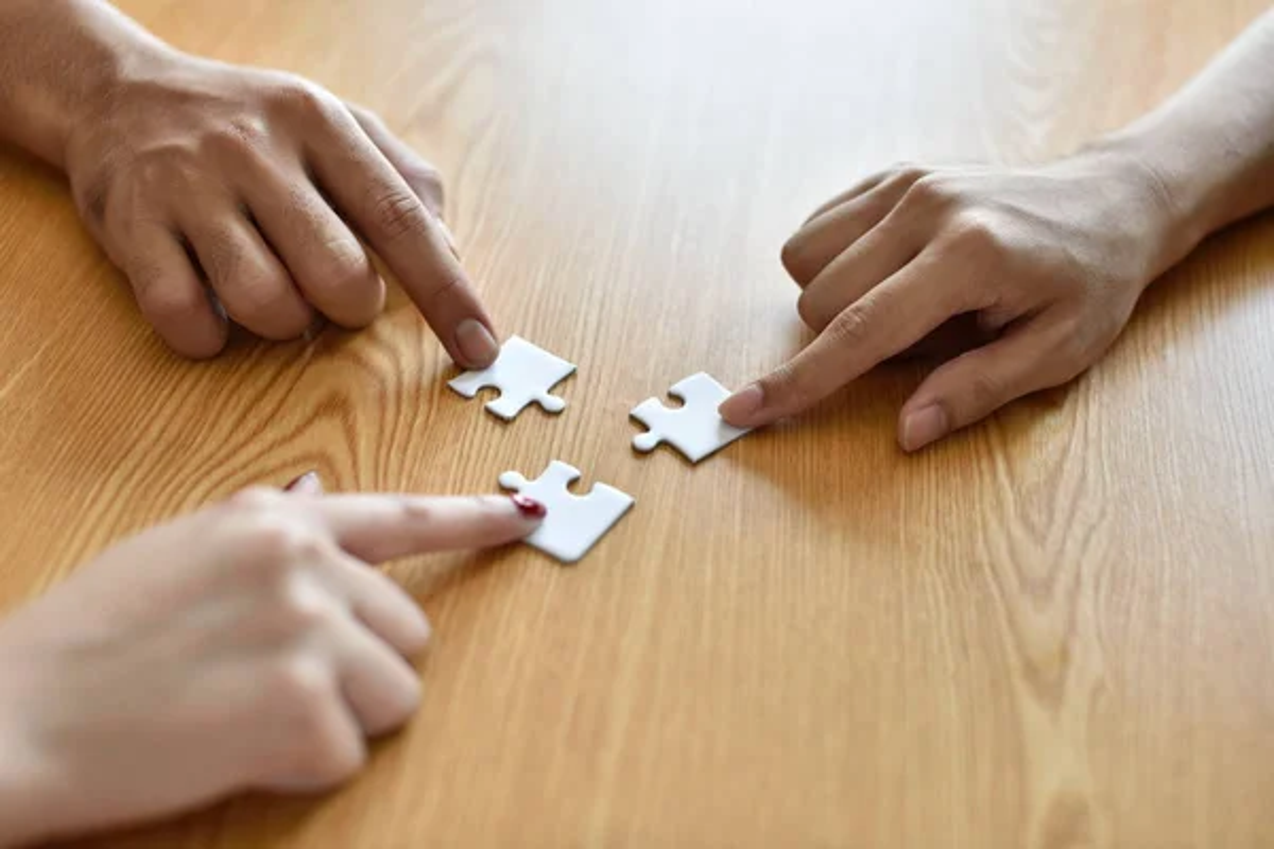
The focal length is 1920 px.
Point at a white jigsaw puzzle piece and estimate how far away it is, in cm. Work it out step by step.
Pixel: (567, 510)
Endpoints: (500, 478), (608, 529)
Size in pixels = sqrt((608 - 500)^2 + (529 - 478)^2) = 119 px
True size ≈ 3.6 cm
Depth = focal length * true size / size in pixels = 1920 * 3.6 / 119 = 58.1 cm
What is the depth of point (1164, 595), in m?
0.563
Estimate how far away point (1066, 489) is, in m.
0.593
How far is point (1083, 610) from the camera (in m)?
0.558
